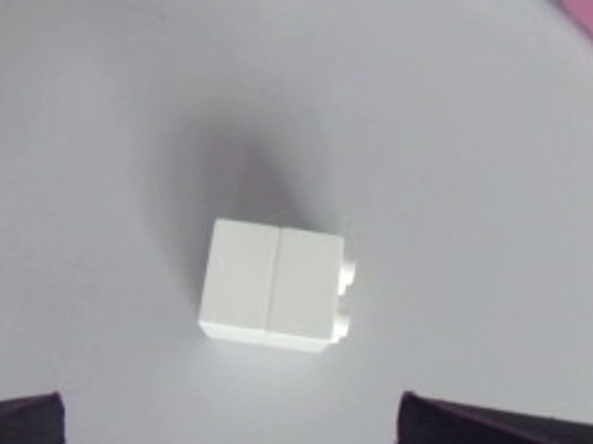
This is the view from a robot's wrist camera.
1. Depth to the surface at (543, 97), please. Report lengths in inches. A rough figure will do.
9 in
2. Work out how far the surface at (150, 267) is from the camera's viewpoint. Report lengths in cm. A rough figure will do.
19 cm
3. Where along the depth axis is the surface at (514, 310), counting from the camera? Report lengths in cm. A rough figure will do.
19 cm
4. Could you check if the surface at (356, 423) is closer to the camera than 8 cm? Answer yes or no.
no
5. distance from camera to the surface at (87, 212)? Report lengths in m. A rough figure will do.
0.19 m
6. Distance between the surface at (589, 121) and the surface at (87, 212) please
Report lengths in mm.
214 mm
